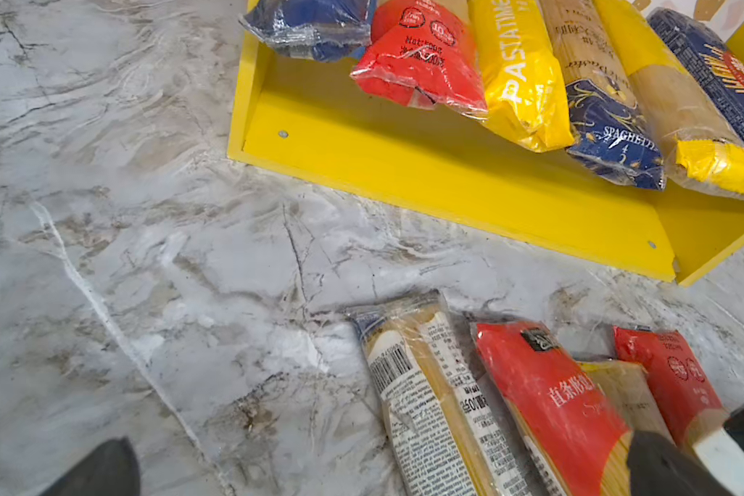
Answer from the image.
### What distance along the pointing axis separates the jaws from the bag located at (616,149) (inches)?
10.2 inches

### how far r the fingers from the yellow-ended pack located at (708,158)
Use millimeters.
377 millimeters

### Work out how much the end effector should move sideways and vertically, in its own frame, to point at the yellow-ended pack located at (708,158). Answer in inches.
right by 9.8 inches; down by 2.2 inches

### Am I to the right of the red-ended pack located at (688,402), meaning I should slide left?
no

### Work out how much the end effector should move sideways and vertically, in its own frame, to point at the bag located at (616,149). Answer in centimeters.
right by 16.6 centimeters; down by 4.1 centimeters

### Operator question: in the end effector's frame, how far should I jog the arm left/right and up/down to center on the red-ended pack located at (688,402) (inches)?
right by 9.9 inches; down by 9.3 inches

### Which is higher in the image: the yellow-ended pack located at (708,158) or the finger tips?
the yellow-ended pack located at (708,158)

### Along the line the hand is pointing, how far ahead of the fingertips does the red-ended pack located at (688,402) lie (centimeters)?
22.3 centimeters

